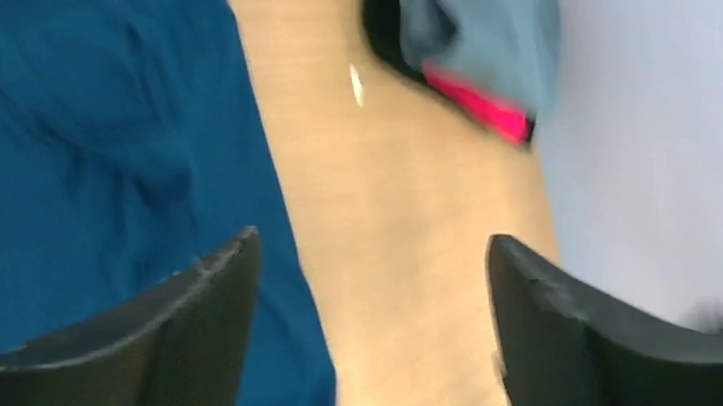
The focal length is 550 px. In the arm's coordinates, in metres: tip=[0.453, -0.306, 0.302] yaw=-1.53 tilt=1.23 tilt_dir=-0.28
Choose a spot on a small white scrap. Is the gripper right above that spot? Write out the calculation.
Small white scrap: at (355, 77)
Going straight down, the gripper lands at: (89, 274)
Offset right in the image ~ 0.215 m
Offset up in the image ~ 0.196 m
Image right, in the arm's axes = (cos(yaw), sin(yaw)) = (cos(-1.53), sin(-1.53)) = (0.041, -0.999)
Image up, in the arm's axes = (-sin(yaw), cos(yaw)) = (0.999, 0.041)
Move = offset right * image right + offset up * image up = 0.215 * (0.041, -0.999) + 0.196 * (0.999, 0.041) = (0.205, -0.207) m
Target = tip + move = (0.453, -0.306) + (0.205, -0.207) = (0.658, -0.513) m
Length of the move = sqrt(0.205**2 + (-0.207)**2) = 0.291 m
Lined up (within 0.02 m)? 0.291 >= 0.02, so no
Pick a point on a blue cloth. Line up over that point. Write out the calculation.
Blue cloth: at (106, 154)
Going straight down, the gripper lands at: (89, 274)
Offset right in the image ~ 0.000 m
Offset up in the image ~ 0.080 m
Image right, in the arm's axes = (cos(yaw), sin(yaw)) = (cos(-1.53), sin(-1.53)) = (0.041, -0.999)
Image up, in the arm's axes = (-sin(yaw), cos(yaw)) = (0.999, 0.041)
Move = offset right * image right + offset up * image up = 0.000 * (0.041, -0.999) + 0.080 * (0.999, 0.041) = (0.080, 0.003) m
Target = tip + move = (0.453, -0.306) + (0.080, 0.003) = (0.533, -0.303) m
Length of the move = sqrt(0.080**2 + 0.003**2) = 0.080 m
Already lined up (within 0.02 m)? 0.080 >= 0.02, so no
